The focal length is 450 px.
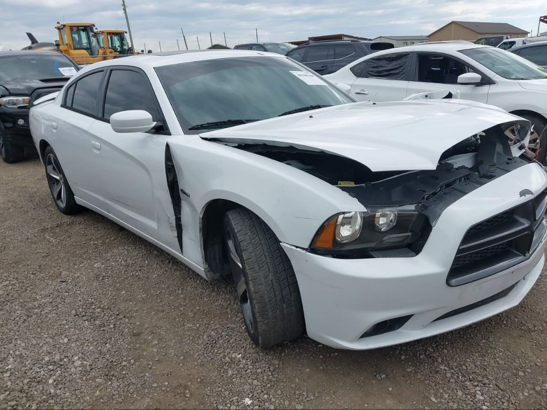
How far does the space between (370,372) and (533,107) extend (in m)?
4.32

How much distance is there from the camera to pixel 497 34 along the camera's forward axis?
188ft

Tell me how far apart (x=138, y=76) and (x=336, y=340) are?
2327 mm

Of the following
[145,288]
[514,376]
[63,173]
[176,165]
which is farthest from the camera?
[63,173]

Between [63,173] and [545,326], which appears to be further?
[63,173]

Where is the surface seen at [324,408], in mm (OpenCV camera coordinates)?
(231, 928, 2027)

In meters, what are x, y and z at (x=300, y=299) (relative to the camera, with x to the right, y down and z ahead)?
(0.13, 0.46, 2.16)

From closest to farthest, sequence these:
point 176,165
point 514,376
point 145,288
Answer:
point 514,376
point 176,165
point 145,288

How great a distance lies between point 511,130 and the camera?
271 centimetres

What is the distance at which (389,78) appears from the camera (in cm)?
653

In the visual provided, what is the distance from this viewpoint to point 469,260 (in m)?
2.00

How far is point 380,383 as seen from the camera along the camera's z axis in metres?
2.14

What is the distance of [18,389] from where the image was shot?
7.44 feet

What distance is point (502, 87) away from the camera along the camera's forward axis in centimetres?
543

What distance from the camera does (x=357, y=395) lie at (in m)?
2.08

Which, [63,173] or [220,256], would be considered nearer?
[220,256]

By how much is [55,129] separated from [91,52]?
18.3 m

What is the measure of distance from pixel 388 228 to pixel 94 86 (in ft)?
9.91

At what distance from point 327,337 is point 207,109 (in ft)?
5.36

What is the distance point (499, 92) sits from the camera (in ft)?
17.8

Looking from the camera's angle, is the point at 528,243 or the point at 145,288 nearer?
the point at 528,243

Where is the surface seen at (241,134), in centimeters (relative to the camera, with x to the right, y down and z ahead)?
(-17, -38, 241)

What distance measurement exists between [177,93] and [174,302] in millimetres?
1403
